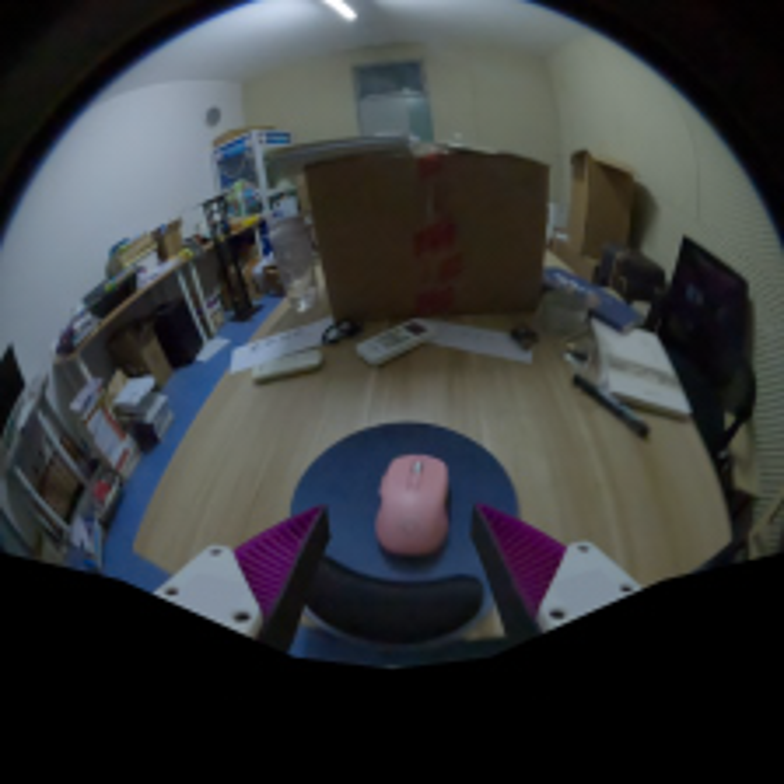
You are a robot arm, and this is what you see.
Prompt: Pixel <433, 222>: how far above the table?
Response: It's 18.8 cm up.

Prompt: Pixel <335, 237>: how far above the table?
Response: Its height is 17.9 cm.

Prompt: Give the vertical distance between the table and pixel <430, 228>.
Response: Its height is 17.8 cm.

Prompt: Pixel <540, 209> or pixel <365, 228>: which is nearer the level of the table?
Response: It's pixel <365, 228>.

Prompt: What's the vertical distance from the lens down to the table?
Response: The camera is at 27.6 cm.

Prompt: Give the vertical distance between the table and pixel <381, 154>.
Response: Its height is 31.5 cm.

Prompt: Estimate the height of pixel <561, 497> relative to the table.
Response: It's 0.0 cm up.

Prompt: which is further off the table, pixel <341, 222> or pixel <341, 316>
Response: It's pixel <341, 222>.

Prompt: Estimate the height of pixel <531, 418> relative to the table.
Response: Its height is 0.0 cm.

